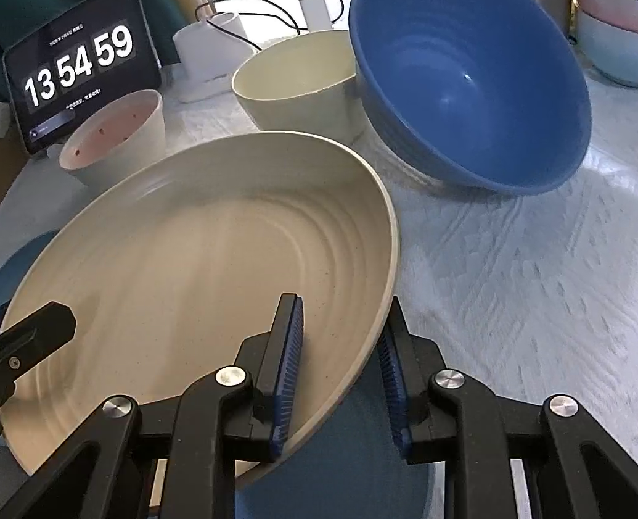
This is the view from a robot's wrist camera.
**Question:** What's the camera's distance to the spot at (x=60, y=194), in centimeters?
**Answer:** roughly 35.9 cm

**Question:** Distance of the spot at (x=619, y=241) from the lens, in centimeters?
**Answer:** roughly 17.1 cm

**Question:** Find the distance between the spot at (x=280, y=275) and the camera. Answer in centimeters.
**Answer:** roughly 15.3 cm

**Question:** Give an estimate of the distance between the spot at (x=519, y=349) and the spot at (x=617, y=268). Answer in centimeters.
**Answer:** roughly 7.7 cm

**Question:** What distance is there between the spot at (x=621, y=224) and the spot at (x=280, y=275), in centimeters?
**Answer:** roughly 20.0 cm

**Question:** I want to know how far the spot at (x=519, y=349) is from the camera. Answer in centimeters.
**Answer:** roughly 16.3 cm

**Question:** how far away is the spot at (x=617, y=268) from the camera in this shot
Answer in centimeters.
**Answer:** roughly 16.3 cm

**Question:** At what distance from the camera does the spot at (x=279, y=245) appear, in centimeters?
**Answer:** roughly 16.1 cm

